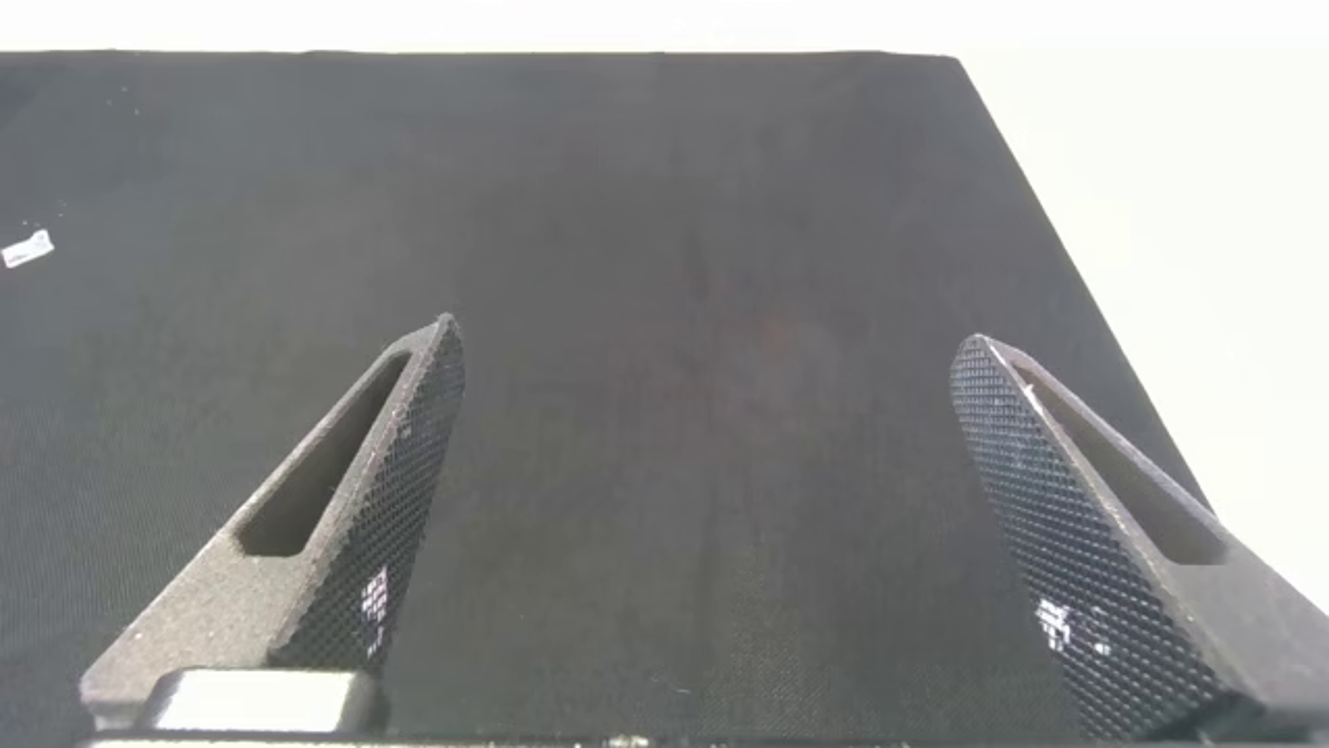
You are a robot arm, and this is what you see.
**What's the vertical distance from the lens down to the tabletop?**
28.5 centimeters

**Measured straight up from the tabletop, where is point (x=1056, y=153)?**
0.0 centimeters

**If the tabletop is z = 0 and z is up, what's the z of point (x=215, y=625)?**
21.5 centimeters

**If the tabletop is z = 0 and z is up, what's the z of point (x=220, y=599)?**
21.4 centimeters

